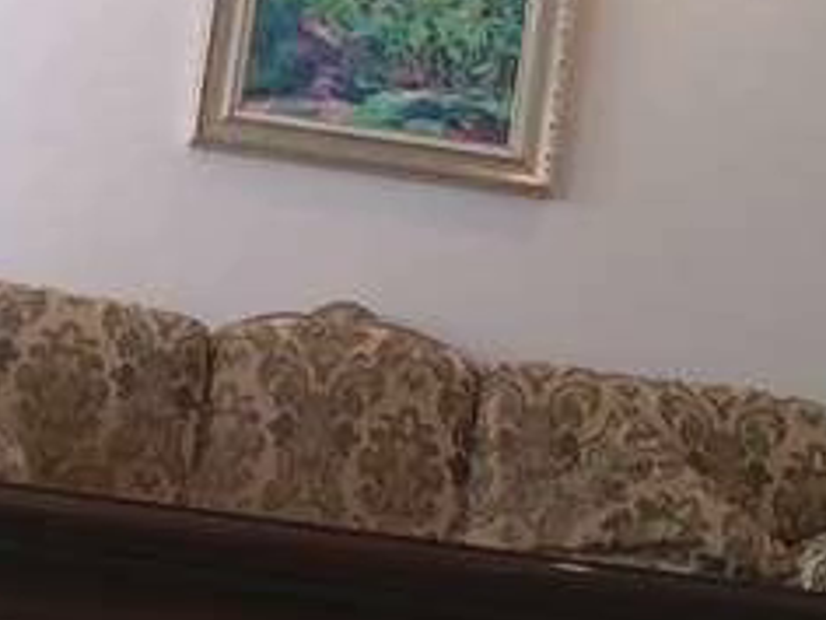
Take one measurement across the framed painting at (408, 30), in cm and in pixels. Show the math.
Real size ≈ 79.3 cm
Endpoints: (214, 3), (568, 54)
Apparent size = sqrt((568 - 214)^2 + (54 - 3)^2) = 358 px
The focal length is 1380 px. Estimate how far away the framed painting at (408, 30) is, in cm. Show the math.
Depth = focal length * real size / apparent size = 1380 * 79.3 / 358 = 305.7 cm
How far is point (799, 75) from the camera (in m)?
3.086
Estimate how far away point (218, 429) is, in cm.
266.4
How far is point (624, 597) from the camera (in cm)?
82.5
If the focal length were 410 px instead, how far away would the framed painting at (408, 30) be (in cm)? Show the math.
Depth = focal length * real size / apparent size = 410 * 79.3 / 358 = 90.8 cm
